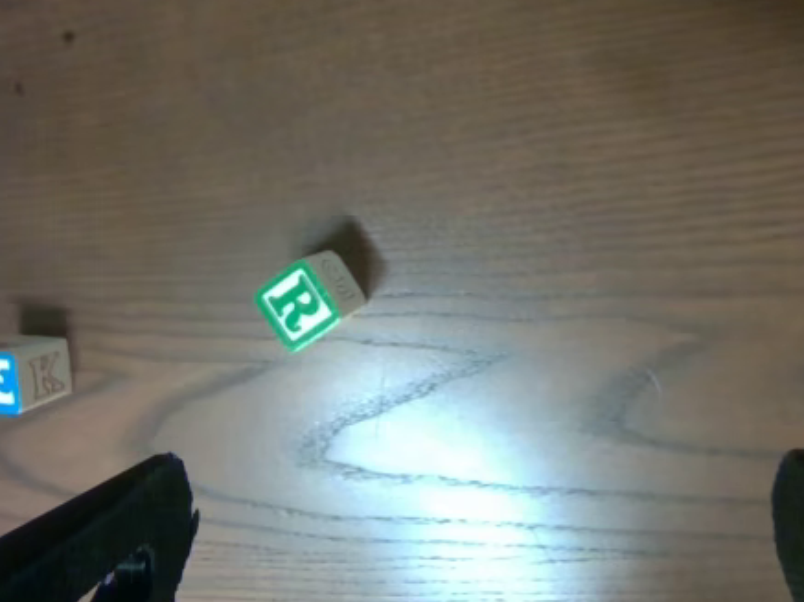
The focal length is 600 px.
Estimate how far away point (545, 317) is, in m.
0.255
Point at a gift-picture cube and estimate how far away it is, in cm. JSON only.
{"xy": [19, 376], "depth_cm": 27.5}
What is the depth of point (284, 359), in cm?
28.1
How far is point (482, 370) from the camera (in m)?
0.264
